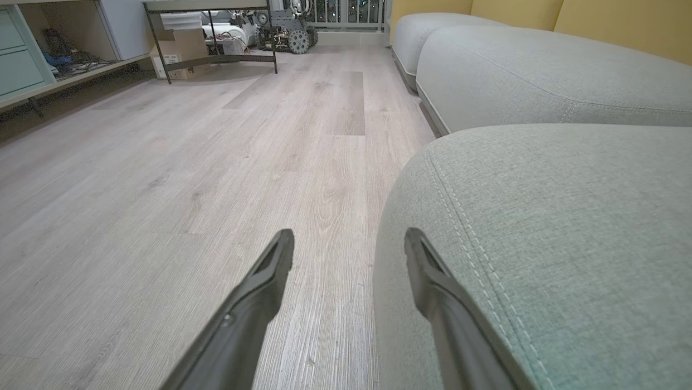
Would you say the spot at pixel (469, 32) sits under 70 inches away from the camera?
1) Yes
2) No
1)

What's the camera depth reading for the spot at pixel (643, 299)?
1) 4.9 inches
2) 2.6 inches
1)

How far off is the spot at pixel (141, 49) from whoever took this picture?
1) 33.8 inches
2) 70.5 inches
3) 48.8 inches
2)

What distance separates the spot at pixel (126, 25) from the camera?
1) 40.6 inches
2) 65.4 inches
3) 105.6 inches
2)

Which has the lower depth value, the spot at pixel (550, 290) or the spot at pixel (93, 86)?
1) the spot at pixel (550, 290)
2) the spot at pixel (93, 86)
1)

Give me the depth of the spot at pixel (636, 47).
1) 61.1 inches
2) 33.8 inches
2)

How far is the spot at pixel (550, 290) from the spot at pixel (141, 49)?
1) 146.4 inches
2) 95.2 inches
2)

If you stretched a string from the spot at pixel (643, 299) straight to the spot at pixel (636, 47), how long would it be?
1) 47.9 inches
2) 71.1 inches
1)

